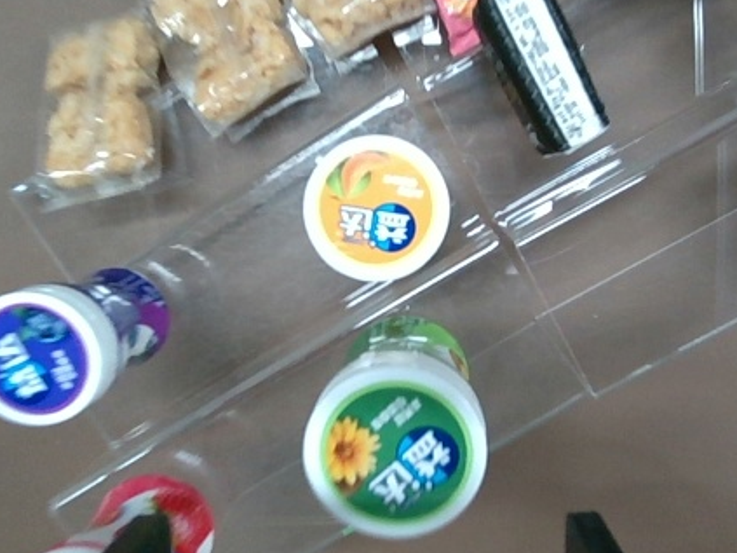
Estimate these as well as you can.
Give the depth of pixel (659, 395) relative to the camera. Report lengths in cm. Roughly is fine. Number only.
42
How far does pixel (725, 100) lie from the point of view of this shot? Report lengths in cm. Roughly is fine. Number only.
39
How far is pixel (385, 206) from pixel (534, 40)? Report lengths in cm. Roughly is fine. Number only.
9
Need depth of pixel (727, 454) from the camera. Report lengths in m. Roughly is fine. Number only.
0.42
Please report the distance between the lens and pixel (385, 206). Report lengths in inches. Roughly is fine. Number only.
10
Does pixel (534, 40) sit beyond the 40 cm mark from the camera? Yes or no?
no
